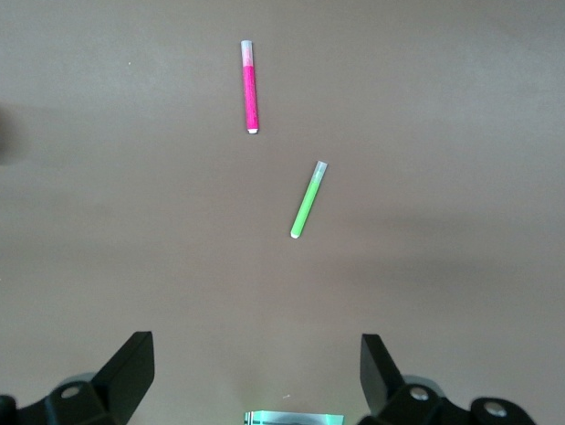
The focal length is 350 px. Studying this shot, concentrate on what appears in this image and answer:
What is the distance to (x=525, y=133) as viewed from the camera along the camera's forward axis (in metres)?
0.55

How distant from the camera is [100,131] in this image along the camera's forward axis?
1.822ft

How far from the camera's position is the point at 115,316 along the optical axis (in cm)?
63.0

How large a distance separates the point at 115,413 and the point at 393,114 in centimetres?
53.5

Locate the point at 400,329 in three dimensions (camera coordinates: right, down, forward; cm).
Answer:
(21.3, 21.1, 63.4)

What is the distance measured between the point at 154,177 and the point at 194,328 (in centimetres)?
27.7

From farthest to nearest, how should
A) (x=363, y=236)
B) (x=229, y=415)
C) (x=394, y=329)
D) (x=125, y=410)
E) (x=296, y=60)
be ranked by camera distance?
(x=229, y=415) > (x=394, y=329) > (x=363, y=236) > (x=296, y=60) > (x=125, y=410)

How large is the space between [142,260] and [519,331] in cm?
68.6

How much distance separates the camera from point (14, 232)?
595 mm

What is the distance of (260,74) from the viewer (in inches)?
21.07

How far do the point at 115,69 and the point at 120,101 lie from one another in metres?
0.05

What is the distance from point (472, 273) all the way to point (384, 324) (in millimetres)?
176

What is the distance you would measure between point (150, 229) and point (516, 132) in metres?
0.61

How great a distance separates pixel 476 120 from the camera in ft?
1.80

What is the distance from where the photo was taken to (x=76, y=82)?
1.767ft

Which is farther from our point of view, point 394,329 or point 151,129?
point 394,329

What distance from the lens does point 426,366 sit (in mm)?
651

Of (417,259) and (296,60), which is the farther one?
(417,259)

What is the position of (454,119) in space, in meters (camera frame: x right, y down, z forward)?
(0.269, -0.146, 0.549)

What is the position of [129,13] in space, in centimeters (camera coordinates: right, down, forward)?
(-22.5, -29.2, 51.6)

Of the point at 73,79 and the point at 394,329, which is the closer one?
the point at 73,79

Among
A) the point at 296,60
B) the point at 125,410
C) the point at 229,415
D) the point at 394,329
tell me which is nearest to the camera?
the point at 125,410

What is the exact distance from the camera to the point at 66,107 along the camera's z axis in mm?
547
